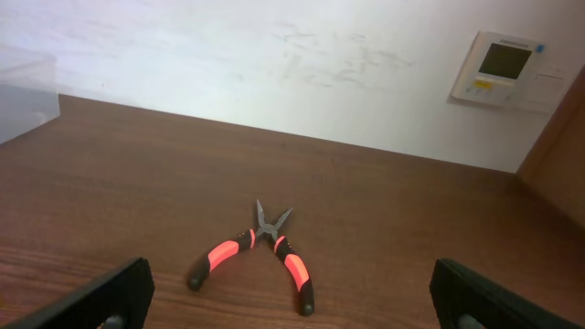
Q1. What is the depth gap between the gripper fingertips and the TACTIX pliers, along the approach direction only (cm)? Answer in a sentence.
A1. The remaining forward travel before the fingers are even with the TACTIX pliers is 18.3cm.

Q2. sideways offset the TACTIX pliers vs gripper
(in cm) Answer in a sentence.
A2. I need to move sideways to line up with the TACTIX pliers, and the move is 5.2cm left.

